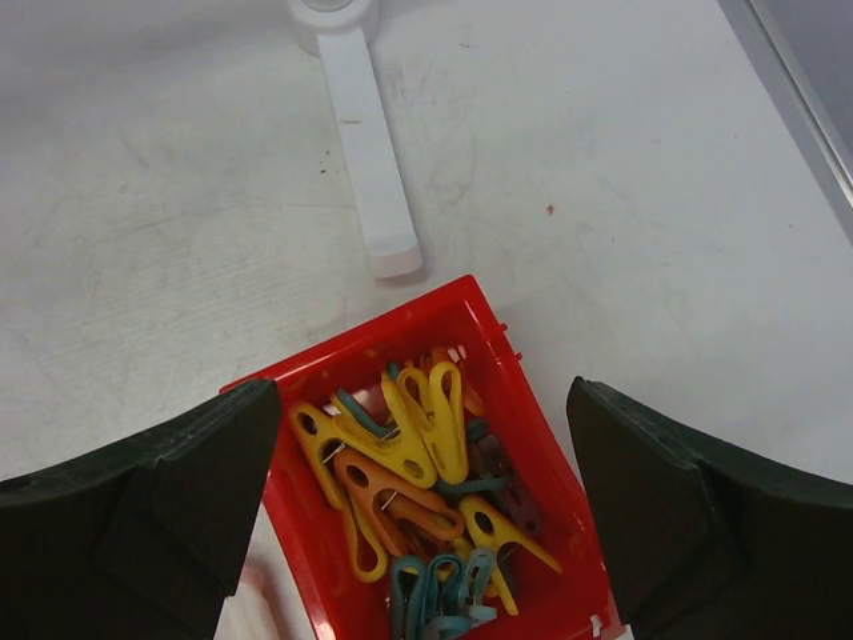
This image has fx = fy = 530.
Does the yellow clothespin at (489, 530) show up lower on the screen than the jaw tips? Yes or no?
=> Yes.
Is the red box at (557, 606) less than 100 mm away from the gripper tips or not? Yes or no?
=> no
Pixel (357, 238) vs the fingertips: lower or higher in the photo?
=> Pixel (357, 238) is higher in the photo.
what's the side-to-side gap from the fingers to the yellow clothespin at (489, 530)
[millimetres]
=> Roughly 35 mm to the right.
